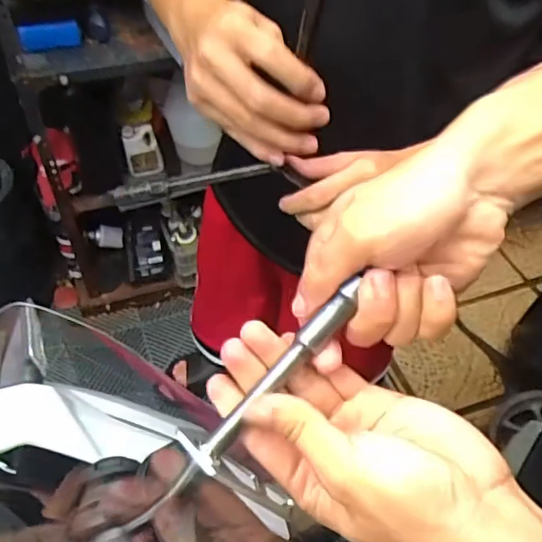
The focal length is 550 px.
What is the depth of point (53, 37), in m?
1.100
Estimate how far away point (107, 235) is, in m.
1.618
